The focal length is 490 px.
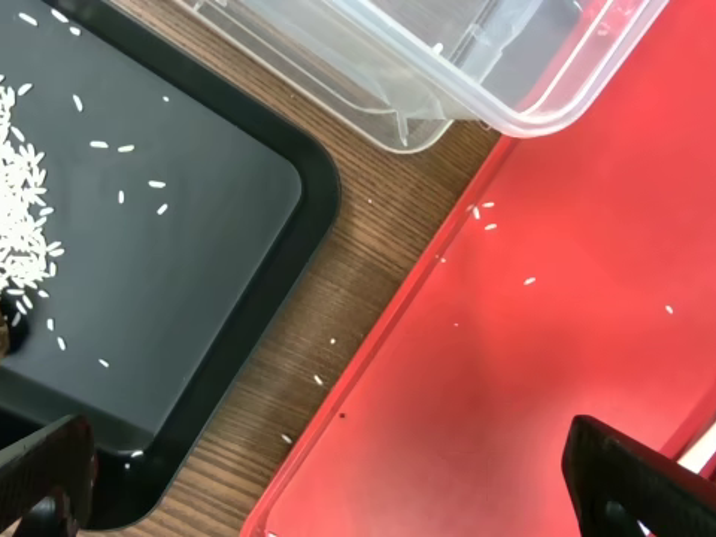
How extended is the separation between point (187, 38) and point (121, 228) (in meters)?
0.086

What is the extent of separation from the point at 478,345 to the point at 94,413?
196 millimetres

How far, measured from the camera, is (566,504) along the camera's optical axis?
30.2 centimetres

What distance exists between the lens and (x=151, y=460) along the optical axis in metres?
0.228

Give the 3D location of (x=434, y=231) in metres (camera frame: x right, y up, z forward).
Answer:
(0.038, 0.018, 0.245)

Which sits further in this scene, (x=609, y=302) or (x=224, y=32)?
(x=609, y=302)

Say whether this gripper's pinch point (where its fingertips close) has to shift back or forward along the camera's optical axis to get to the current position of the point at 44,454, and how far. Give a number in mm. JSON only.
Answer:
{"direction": "back", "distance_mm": 18}

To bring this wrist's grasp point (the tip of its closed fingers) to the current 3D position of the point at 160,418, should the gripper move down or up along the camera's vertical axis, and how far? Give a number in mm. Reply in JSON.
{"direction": "down", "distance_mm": 40}

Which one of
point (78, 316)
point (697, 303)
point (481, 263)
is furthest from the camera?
point (697, 303)

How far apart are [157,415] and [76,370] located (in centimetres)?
4.3

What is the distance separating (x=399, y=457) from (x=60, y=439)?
0.702 feet

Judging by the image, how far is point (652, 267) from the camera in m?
0.277

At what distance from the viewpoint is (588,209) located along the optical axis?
260 millimetres

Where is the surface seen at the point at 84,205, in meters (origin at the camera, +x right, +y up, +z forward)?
(-0.119, 0.027, 0.203)

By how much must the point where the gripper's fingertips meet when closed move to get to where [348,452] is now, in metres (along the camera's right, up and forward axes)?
(0.000, -0.065, 0.165)

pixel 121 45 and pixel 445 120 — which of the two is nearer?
pixel 121 45

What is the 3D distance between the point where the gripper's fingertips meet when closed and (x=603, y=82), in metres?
0.113

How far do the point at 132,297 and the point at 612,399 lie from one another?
272mm

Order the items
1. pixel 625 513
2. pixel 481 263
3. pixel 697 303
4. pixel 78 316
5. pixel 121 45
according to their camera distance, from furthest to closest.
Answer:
pixel 697 303, pixel 481 263, pixel 78 316, pixel 121 45, pixel 625 513

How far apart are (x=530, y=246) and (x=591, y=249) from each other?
3.7 cm

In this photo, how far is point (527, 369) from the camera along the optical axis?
27.3 cm

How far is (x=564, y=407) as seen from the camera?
0.285 metres

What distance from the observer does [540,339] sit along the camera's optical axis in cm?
27.1

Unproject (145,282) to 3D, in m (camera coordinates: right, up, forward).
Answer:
(-0.097, -0.007, 0.216)

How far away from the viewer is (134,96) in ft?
0.650

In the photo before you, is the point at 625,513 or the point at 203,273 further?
the point at 203,273

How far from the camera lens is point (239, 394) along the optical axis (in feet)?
0.787
